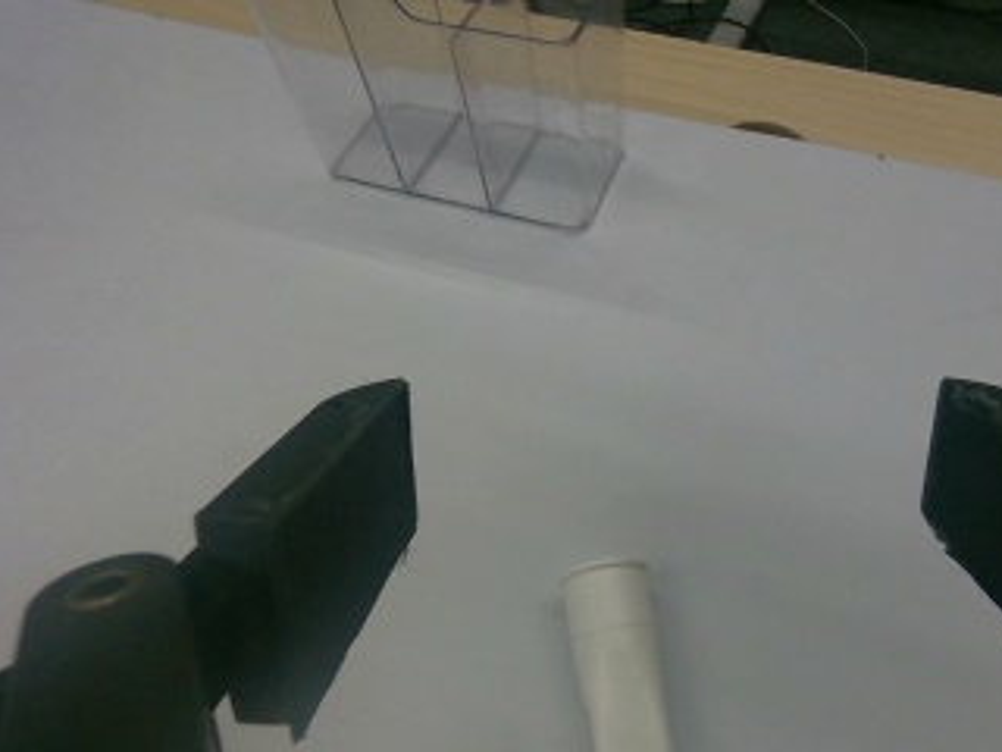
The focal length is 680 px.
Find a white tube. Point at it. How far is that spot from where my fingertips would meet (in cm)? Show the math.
Where the fingertips would meet: pixel (659, 414), depth ≈ 11.2 cm
White tube: pixel (605, 587), depth ≈ 19.4 cm
Forward = object depth − fingertip depth = 19.4 − 11.2 = 8.2 cm
Right of the fingertips ≈ -0.9 cm
Down from the fingertips ≈ 5.4 cm
Total distance = √(forward² + right² + down²) = √(8.2² + (-0.9)² + 5.4²) = 9.9 cm
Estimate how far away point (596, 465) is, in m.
0.23
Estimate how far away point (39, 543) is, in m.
0.22
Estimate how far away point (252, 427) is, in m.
0.24
